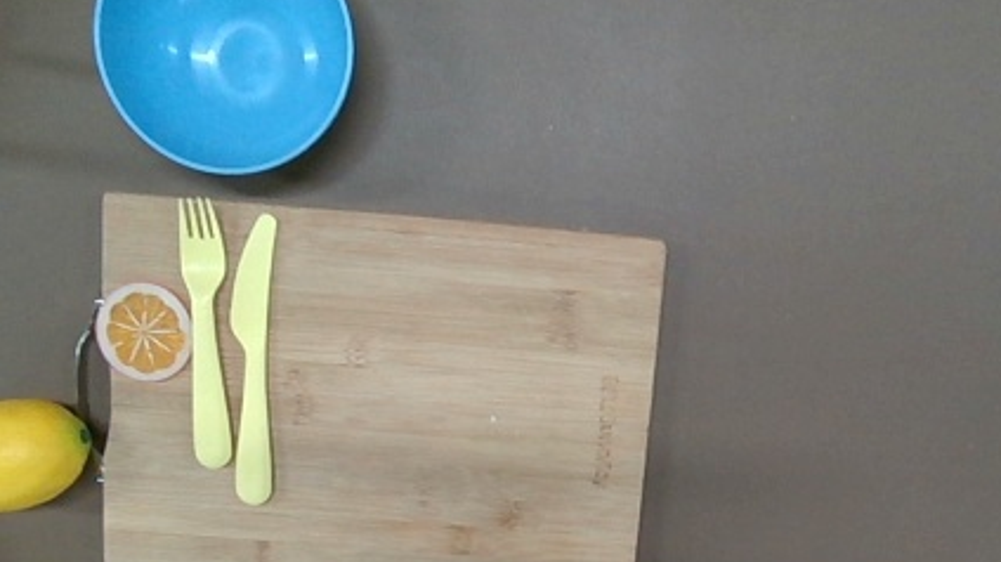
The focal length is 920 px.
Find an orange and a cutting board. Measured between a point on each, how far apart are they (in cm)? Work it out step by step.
Orange: at (142, 327), depth ≈ 53.6 cm
Cutting board: at (461, 364), depth ≈ 55.0 cm
Difference across the image ≈ 18.8 cm
Depth difference = 55.0 − 53.6 = 1.4 cm
Straight-line distance = √(difference across the image² + depth difference²) = √(18.8² + 1.4²) = 18.9 cm
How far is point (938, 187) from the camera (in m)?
0.554
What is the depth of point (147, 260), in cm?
53.3
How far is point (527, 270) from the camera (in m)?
0.542
